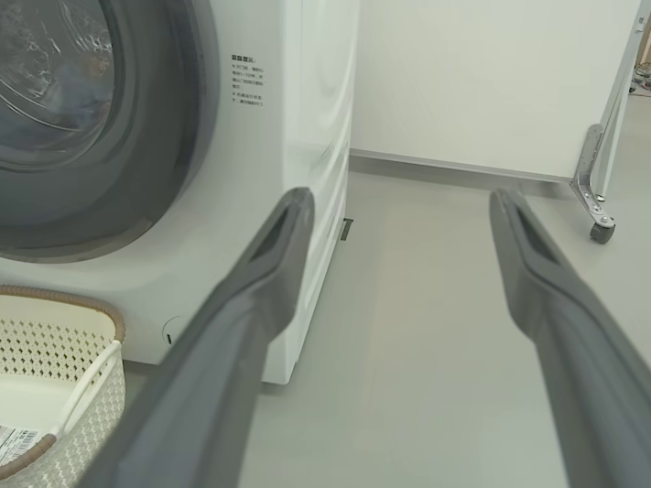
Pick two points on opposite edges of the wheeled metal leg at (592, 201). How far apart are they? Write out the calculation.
Physical size ≈ 25.8 cm
Endpoints: (585, 139), (597, 242)
Size in the image = √((597 - 585)² + (242 - 139)²) = 104 px
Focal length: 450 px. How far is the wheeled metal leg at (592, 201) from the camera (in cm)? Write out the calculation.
Depth = focal length × physical size / size in the image = 450 × 25.8 / 104 = 111.6 cm
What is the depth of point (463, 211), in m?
1.126
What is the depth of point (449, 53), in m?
1.011
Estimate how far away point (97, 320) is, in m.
0.534
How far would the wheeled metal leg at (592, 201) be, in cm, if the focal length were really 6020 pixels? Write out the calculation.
Depth = focal length × physical size / size in the image = 6020 × 25.8 / 104 = 1493.4 cm
